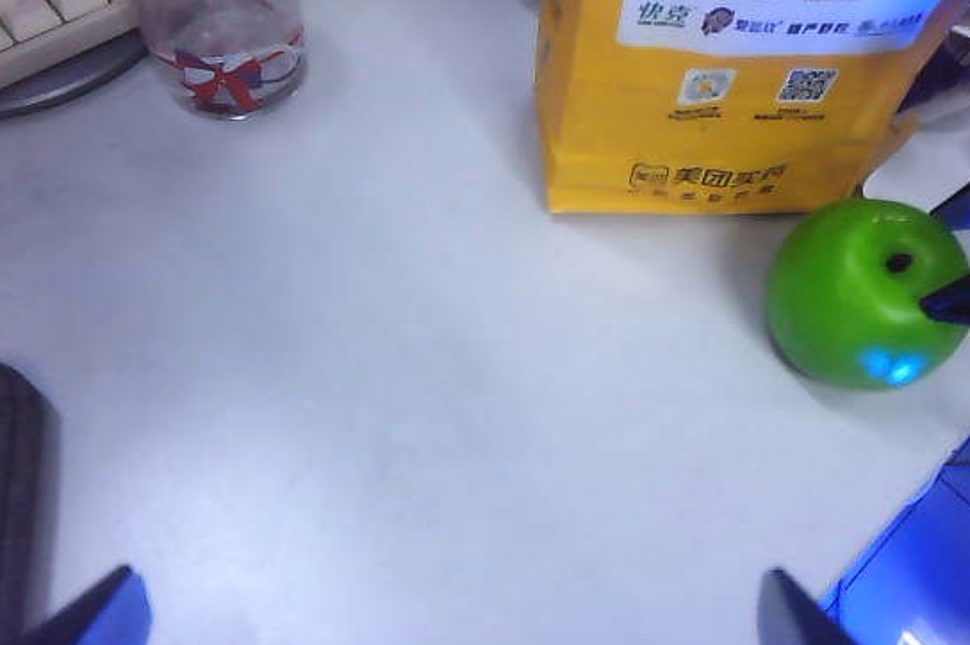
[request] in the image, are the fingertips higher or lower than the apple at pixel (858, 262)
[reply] Lower.
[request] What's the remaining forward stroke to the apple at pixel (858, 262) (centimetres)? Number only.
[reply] 21.1
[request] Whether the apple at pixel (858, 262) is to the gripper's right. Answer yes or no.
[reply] Yes.
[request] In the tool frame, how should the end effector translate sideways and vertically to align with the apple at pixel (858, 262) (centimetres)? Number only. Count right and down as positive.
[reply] [13.6, 7.6]
